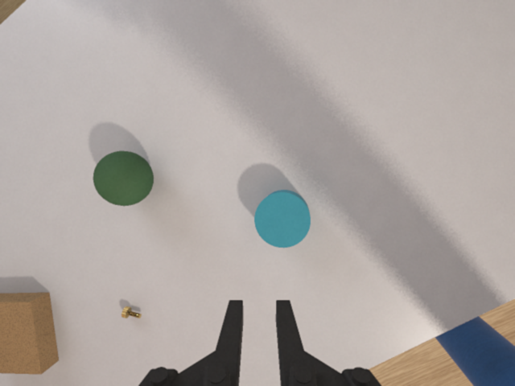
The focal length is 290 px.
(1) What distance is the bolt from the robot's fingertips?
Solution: 13.4 inches.
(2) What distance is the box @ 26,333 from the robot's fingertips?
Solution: 17.1 inches.
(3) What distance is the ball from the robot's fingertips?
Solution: 10.1 inches.
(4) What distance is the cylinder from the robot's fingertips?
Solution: 8.1 inches.
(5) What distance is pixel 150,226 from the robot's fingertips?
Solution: 11.9 inches.
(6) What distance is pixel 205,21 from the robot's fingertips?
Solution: 13.7 inches.
